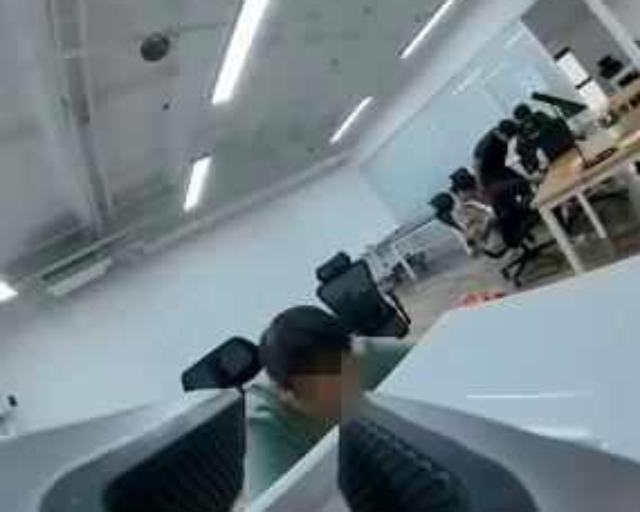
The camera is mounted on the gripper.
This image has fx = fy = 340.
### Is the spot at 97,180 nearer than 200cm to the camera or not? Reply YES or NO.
NO

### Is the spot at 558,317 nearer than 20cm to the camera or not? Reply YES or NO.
NO

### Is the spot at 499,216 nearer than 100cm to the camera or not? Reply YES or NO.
NO

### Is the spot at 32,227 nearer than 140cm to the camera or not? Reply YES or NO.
NO

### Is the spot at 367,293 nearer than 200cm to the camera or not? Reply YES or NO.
NO

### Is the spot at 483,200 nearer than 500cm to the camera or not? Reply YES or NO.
YES

